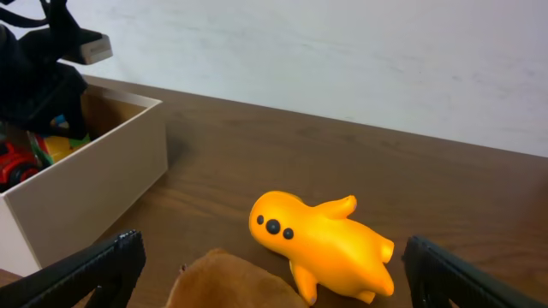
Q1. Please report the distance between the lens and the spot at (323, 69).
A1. 22.2 inches.

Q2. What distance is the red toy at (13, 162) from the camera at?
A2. The red toy at (13, 162) sits about 11.8 inches away.

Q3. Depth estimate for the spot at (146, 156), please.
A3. About 12.9 inches.

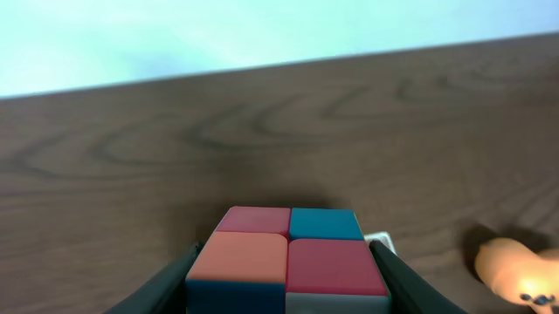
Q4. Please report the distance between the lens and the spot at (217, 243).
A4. 3.2 inches.

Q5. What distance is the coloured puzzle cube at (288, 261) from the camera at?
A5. The coloured puzzle cube at (288, 261) sits about 3.0 inches away.

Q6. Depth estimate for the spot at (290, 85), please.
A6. About 17.3 inches.

